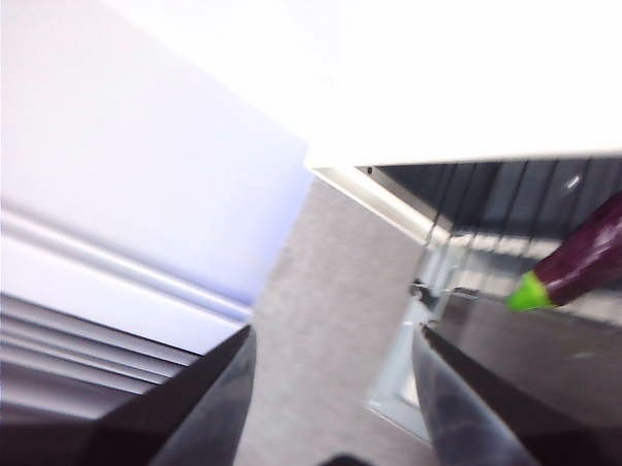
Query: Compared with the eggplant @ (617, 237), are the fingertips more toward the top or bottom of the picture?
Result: The fingertips are nearer the bottom of the picture than the eggplant @ (617, 237).
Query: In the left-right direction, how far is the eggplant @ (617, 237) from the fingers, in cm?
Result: I'd say 14.9 cm to the right.
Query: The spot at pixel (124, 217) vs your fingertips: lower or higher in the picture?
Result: In the picture, the spot at pixel (124, 217) appears higher than the fingertips.
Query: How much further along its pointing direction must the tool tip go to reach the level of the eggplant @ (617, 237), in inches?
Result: 4.7 in forward.
